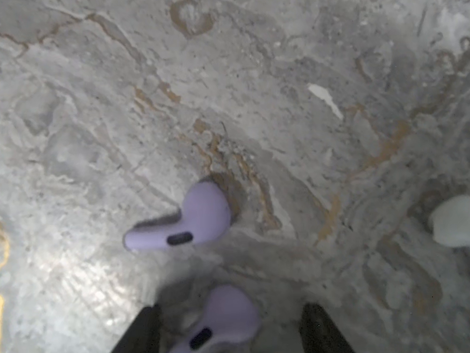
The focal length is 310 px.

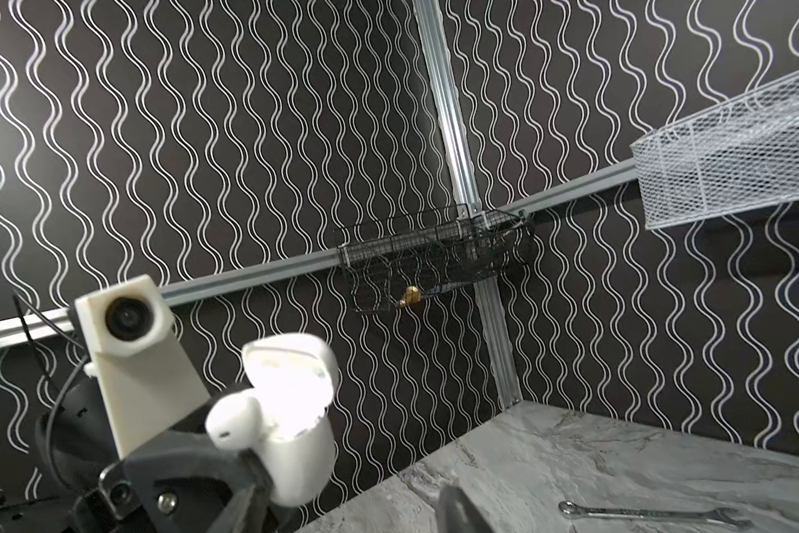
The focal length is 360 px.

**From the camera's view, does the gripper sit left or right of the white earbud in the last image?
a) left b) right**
b

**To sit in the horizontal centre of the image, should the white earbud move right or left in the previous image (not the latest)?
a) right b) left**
b

